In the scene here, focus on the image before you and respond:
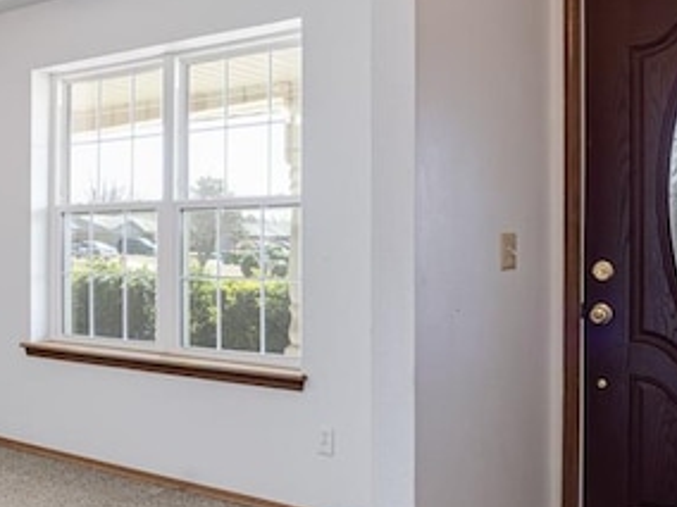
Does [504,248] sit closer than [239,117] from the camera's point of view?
Yes

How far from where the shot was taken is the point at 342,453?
144 inches

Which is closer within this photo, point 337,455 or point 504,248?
point 504,248

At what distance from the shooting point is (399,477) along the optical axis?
221cm

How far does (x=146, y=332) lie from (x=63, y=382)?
0.62 metres

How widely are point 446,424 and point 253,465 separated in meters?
1.79

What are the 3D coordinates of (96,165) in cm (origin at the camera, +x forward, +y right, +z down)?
(475, -136, -50)

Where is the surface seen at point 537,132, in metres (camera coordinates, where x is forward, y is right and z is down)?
(2.87, 0.67, -0.41)

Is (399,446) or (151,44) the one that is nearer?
(399,446)

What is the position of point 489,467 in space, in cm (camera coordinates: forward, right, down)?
(258, 46, 65)

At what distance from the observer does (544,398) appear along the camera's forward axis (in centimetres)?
295

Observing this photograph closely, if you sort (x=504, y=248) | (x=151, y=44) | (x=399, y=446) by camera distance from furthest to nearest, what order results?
(x=151, y=44), (x=504, y=248), (x=399, y=446)

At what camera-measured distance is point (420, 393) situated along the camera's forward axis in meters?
2.22

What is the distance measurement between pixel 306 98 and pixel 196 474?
188 centimetres

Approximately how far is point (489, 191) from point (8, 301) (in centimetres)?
342

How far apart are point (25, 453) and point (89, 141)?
180 cm

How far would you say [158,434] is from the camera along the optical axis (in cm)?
425

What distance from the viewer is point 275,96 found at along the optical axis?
13.0 ft

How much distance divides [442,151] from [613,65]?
0.94m

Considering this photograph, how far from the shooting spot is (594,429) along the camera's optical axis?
293cm

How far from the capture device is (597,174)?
2.91 metres

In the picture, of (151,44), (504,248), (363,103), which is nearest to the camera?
(504,248)

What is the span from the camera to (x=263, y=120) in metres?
4.00
